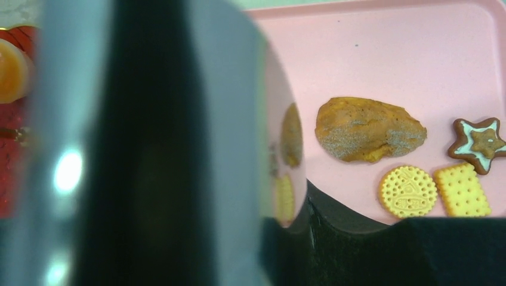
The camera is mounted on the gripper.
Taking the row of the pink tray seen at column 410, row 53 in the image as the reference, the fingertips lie below it.
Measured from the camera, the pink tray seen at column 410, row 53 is 25.3 cm away.
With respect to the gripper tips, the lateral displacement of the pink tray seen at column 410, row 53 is 15.2 cm right.
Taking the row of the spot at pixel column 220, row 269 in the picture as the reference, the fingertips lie above it.
